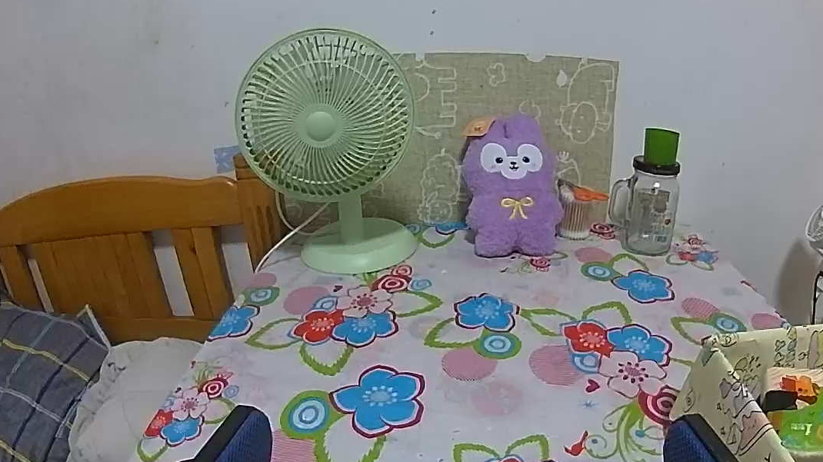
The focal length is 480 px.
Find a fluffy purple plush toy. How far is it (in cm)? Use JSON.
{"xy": [511, 184], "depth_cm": 65.6}
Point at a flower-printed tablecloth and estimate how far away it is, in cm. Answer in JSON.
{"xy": [428, 430], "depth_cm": 37.6}
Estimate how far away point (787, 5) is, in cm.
62.2
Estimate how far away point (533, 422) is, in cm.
38.3
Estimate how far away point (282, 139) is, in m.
0.50
